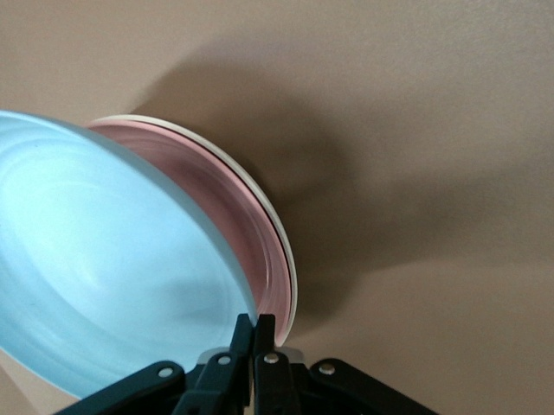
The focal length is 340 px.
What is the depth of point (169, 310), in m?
0.182
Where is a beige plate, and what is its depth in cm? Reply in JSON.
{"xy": [279, 234], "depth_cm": 18.5}
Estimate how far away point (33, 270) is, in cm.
18.7
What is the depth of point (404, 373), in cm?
22.2
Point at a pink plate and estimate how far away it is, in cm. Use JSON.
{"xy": [260, 238], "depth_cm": 19.4}
